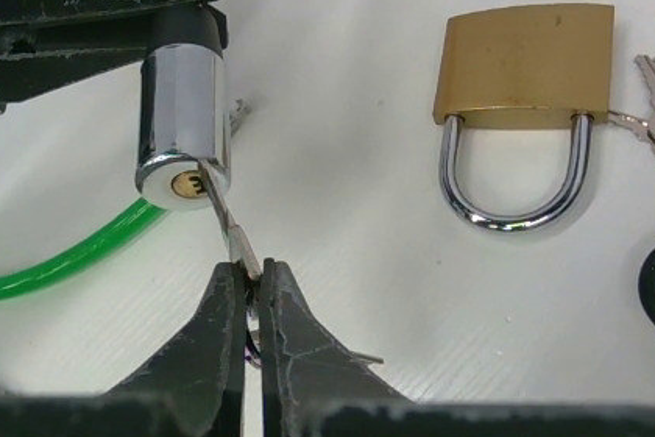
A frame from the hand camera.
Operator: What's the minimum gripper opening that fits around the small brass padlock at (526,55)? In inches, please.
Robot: roughly 2.5 inches
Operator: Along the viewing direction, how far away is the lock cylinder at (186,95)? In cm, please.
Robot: roughly 17.5 centimeters
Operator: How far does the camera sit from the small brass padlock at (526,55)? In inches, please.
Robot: roughly 10.7 inches
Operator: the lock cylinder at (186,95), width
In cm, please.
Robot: roughly 2.3 centimeters
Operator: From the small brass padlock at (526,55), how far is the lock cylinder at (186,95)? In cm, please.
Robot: roughly 16.2 centimeters
